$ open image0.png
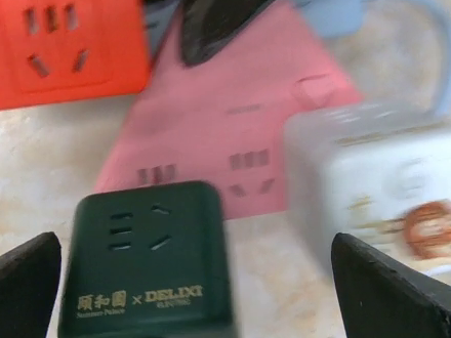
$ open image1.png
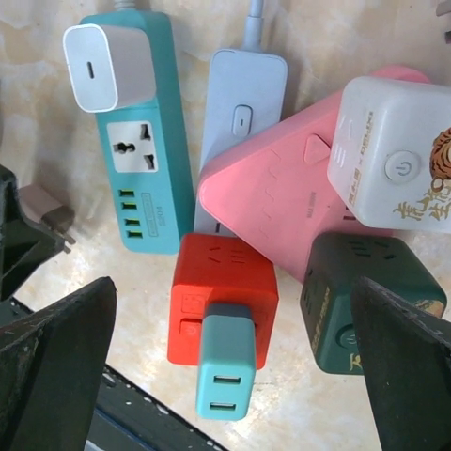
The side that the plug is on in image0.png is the left.
